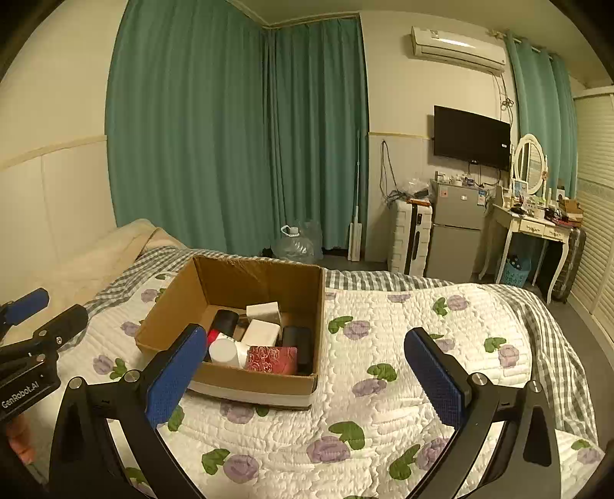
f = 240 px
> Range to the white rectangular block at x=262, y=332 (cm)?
The estimated depth of the white rectangular block at x=262, y=332 from the camera is 34.1 cm.
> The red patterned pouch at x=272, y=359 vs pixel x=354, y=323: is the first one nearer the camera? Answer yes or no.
yes
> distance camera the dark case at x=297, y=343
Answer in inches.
Seen from the camera, the dark case at x=297, y=343 lies at a depth of 12.4 in.
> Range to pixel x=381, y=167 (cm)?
In this image, the depth of pixel x=381, y=167 is roughly 184.7 cm.
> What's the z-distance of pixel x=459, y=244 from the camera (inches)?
The estimated depth of pixel x=459, y=244 from the camera is 58.2 in.
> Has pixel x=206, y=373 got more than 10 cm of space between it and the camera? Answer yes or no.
yes
